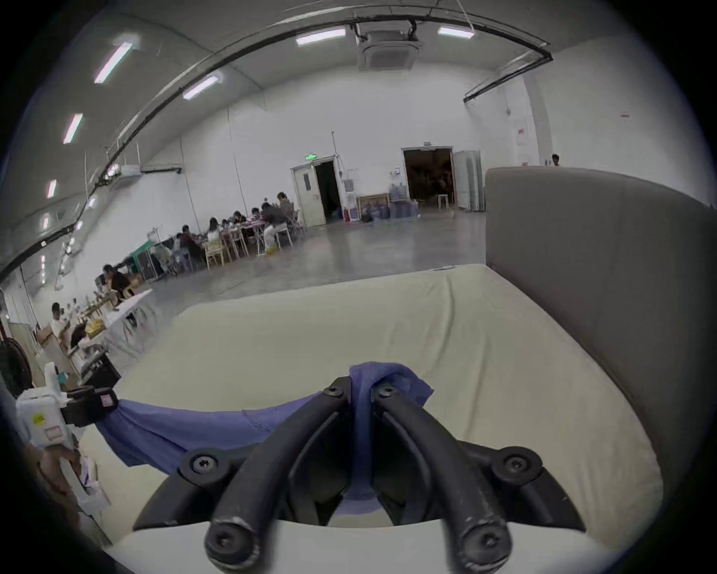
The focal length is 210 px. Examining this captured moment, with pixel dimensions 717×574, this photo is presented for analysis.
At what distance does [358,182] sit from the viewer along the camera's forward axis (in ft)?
20.092

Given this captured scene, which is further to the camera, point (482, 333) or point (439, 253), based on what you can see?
point (439, 253)

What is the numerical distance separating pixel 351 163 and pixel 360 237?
10.379 ft

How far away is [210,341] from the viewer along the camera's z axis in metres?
0.809

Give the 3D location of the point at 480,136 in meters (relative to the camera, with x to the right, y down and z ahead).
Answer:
(4.051, -5.014, 5.134)

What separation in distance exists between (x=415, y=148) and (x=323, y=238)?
4.129 metres

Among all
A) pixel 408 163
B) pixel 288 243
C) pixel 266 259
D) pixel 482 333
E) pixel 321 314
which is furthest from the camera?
pixel 408 163

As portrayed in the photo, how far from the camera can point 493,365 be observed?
1.541ft

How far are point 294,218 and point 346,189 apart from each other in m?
2.062

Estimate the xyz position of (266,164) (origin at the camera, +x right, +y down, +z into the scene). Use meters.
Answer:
(-3.043, -4.024, 5.829)

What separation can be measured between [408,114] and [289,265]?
5900mm

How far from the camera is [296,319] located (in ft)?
2.888

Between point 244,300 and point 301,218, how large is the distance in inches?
241.00

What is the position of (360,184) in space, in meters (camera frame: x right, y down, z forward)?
(0.078, -3.201, 6.153)

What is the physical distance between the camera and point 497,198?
78.6cm

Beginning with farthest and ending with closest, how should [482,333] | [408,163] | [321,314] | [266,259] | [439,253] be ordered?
[408,163]
[266,259]
[439,253]
[321,314]
[482,333]

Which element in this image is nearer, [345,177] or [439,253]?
[439,253]

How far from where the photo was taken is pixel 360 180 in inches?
239.86

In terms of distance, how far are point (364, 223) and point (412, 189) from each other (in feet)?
7.556

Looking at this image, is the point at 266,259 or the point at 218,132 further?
the point at 218,132

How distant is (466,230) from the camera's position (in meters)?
3.713

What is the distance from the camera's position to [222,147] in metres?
5.416

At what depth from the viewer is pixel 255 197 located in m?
6.319
